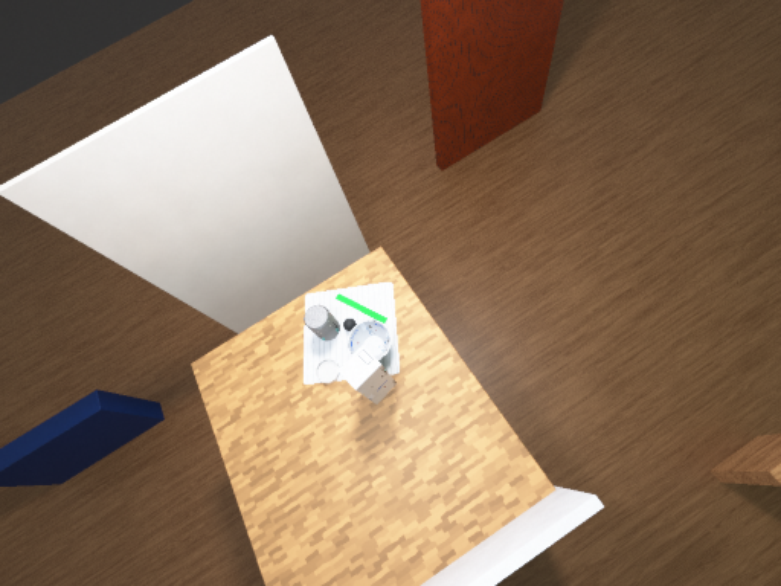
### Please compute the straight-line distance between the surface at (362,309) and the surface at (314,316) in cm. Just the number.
16.1

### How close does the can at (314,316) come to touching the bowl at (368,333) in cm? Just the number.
5.2

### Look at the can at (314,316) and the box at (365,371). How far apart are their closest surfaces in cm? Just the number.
16.4

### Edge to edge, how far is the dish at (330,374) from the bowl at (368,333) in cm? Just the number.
6.0

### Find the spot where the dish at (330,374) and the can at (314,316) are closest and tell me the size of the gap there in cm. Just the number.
5.8

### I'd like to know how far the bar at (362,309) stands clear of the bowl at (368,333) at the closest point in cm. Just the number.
3.2

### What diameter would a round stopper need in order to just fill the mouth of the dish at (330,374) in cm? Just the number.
6.5

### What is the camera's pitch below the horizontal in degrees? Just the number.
64

